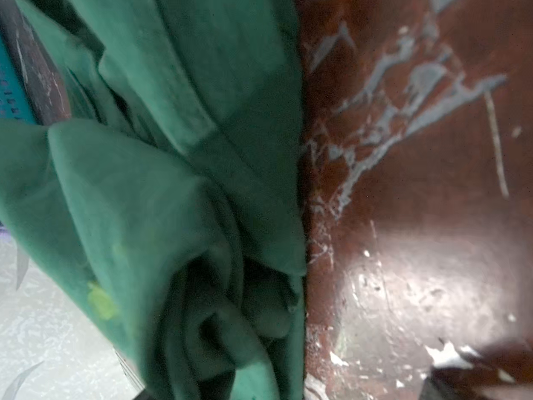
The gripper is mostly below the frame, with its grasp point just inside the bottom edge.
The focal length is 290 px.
For alignment with the cloth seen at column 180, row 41, is a left correction of the hand required? Return a boolean.

true

Up or down relative to the camera picture to get the arm pointing at the cloth?

up

